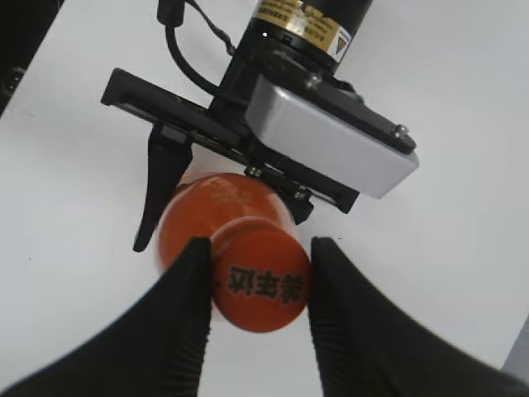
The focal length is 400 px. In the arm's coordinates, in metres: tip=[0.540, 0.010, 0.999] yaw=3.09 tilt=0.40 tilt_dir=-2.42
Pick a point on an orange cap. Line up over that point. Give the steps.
Orange cap: pixel (263, 285)
Where the gripper would land: (262, 268)
Error right in the image ≈ -0.004 m
Error up in the image ≈ 0.000 m
Image right, in the arm's axes = (cos(yaw), sin(yaw)) = (cos(3.09), sin(3.09)) = (-0.999, 0.052)
Image up, in the arm's axes = (-sin(yaw), cos(yaw)) = (-0.052, -0.999)
Move = error right × image right + error up × image up = -0.004 × (-0.999, 0.052) + 0.000 × (-0.052, -0.999) = (0.004, 0.000) m
Goal = tip + move = (0.540, 0.010) + (0.004, 0.000) = (0.544, 0.010) m
Length of the move = √(0.004² + 0.000²) = 0.004 m
Lined up to begin with (within 0.02 m)? 0.004 < 0.02, so yes
